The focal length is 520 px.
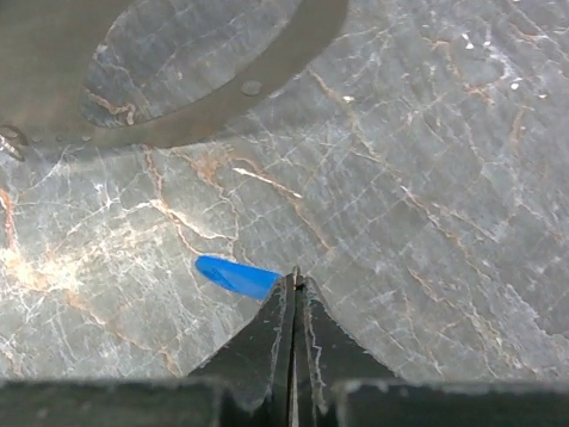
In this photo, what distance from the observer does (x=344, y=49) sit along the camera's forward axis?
0.262 m

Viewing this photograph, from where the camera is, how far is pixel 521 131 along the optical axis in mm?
259

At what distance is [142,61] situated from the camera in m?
0.251

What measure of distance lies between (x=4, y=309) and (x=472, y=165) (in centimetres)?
22.2

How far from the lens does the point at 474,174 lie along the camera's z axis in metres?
0.251

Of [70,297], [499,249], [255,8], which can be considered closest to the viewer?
[70,297]

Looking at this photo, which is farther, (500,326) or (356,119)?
(356,119)

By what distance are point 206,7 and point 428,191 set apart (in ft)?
0.468

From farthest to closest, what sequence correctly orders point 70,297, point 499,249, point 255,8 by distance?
1. point 255,8
2. point 499,249
3. point 70,297

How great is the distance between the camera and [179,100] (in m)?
0.247

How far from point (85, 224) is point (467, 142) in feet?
0.605

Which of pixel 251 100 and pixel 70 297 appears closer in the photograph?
pixel 70 297

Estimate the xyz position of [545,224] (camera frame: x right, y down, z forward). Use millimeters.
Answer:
(128, 6, 247)

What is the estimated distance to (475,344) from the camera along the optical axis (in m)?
0.229

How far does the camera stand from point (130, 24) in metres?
0.255

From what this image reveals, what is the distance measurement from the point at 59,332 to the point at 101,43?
5.32 inches

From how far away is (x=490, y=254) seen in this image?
0.241m

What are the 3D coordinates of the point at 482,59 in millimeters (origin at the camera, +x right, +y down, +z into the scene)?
(104, -81, 269)

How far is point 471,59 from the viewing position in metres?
0.268

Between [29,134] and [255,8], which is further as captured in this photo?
[255,8]

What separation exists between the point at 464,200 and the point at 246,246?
4.22 inches

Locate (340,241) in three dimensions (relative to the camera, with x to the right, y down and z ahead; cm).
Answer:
(2.6, 1.3, 23.6)
